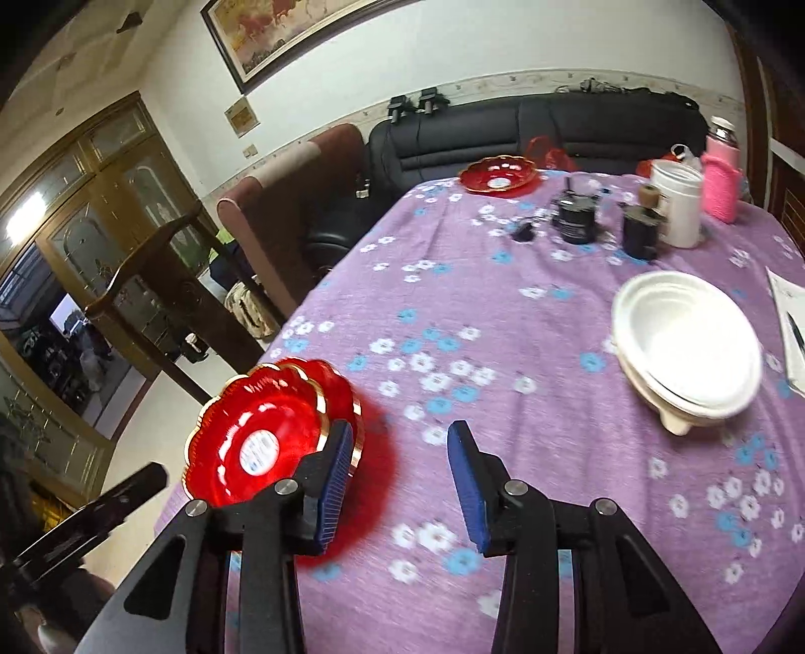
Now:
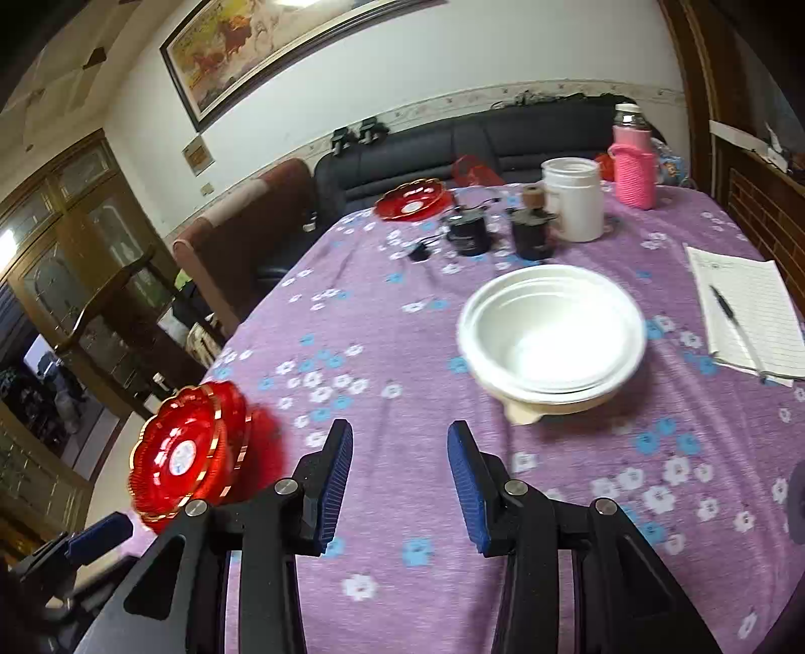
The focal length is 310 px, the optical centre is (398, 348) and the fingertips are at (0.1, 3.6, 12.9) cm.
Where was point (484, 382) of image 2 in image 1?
[646, 387]
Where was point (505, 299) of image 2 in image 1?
[646, 300]
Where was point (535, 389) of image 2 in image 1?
[691, 400]
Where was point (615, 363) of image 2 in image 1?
[744, 382]
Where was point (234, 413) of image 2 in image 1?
[339, 402]
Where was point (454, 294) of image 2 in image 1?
[575, 284]
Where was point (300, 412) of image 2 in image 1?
[410, 401]
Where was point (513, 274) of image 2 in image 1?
[652, 276]
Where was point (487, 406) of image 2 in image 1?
[628, 411]
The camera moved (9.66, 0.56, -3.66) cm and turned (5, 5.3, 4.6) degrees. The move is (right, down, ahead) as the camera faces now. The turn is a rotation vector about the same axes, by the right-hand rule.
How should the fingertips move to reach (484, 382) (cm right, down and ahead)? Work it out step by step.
In image 1: (646, 387)
Lens distortion: too large to triangulate
Depth ≈ 20.9 cm
Right of the camera ≈ 6.0 cm
Down from the camera ≈ 2.4 cm
From the fingertips = (right, down, depth) - fingertips = (6.0, 2.4, 20.9) - (0.1, 3.6, 12.9) = (5.9, -1.2, 8.0) cm
Between the fingers? no
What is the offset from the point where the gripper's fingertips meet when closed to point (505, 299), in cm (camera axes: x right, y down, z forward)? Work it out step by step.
In image 1: (646, 300)
Lens distortion: too large to triangulate
Depth ≈ 26.4 cm
Right of the camera ≈ 9.7 cm
Down from the camera ≈ -4.4 cm
From the fingertips = (right, down, depth) - fingertips = (9.7, -4.4, 26.4) - (0.1, 3.6, 12.9) = (9.6, -8.0, 13.5) cm
Between the fingers? no
